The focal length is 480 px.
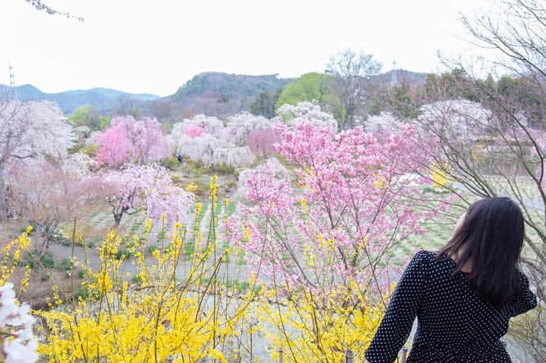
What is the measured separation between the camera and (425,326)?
5.20 feet

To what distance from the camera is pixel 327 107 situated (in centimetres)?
2971

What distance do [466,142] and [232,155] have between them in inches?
709

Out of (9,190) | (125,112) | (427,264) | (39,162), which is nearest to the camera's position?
(427,264)

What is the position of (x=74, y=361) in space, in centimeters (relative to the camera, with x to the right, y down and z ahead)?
(-127, 114, 289)

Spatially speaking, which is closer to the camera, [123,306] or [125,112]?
[123,306]

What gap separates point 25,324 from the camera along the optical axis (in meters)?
1.03

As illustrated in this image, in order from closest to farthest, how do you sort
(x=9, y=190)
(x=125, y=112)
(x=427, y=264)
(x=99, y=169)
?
(x=427, y=264) → (x=9, y=190) → (x=99, y=169) → (x=125, y=112)

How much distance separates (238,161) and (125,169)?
30.0 ft

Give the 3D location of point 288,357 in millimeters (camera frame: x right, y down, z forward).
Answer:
(118, 1322, 3535)

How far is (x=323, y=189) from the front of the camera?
5383 mm

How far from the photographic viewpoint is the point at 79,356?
2.50 metres

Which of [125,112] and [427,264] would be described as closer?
[427,264]

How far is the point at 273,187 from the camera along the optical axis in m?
6.21

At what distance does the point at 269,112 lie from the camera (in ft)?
111

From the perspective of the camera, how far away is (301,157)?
584 centimetres

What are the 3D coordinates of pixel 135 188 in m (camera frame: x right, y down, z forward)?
(-3.39, 0.17, 11.51)

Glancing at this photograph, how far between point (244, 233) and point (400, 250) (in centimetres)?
485

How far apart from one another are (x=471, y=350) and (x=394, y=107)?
4.21 m

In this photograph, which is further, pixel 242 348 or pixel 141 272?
pixel 242 348

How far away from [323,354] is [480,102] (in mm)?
2988

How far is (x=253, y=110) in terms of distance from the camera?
34.2 metres

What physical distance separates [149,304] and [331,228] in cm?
278
